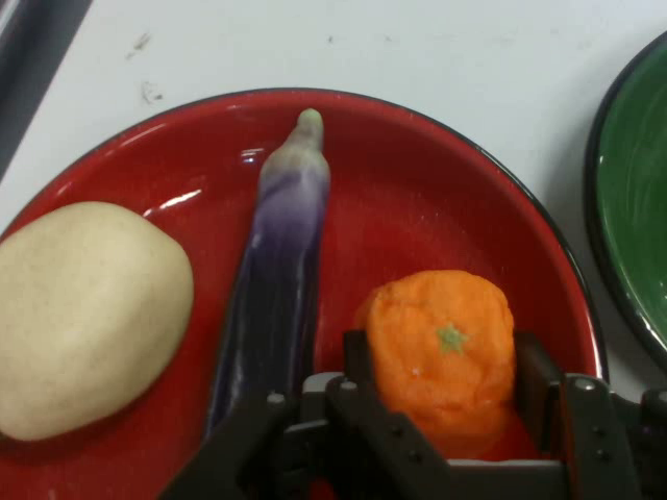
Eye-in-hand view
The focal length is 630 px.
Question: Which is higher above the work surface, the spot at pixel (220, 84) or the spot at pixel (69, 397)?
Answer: The spot at pixel (69, 397)

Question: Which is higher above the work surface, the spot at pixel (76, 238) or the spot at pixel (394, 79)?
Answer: The spot at pixel (76, 238)

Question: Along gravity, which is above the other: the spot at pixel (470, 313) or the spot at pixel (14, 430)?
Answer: The spot at pixel (470, 313)

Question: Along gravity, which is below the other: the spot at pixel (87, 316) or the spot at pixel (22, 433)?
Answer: The spot at pixel (22, 433)

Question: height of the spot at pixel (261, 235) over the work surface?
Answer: 3.3 cm

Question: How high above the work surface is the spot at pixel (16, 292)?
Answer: 6.2 cm

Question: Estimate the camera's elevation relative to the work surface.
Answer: 24.9 cm

